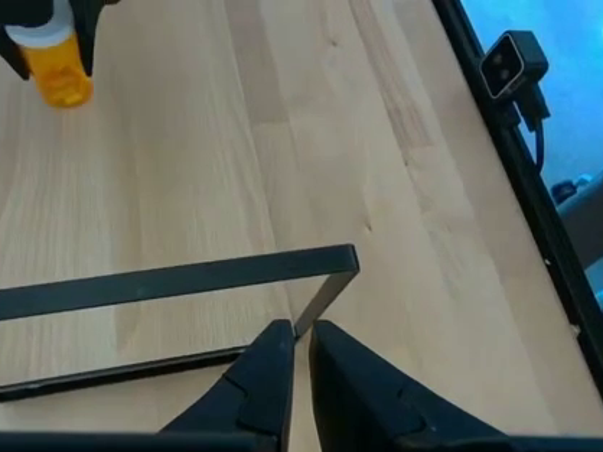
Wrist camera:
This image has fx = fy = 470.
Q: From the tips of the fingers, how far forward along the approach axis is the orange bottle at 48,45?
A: About 21.9 cm
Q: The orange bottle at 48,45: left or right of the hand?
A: Left
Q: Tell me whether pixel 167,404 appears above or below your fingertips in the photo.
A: Below
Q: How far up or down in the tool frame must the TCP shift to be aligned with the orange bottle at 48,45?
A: 8.5 cm up
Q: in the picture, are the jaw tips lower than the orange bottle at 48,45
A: Yes
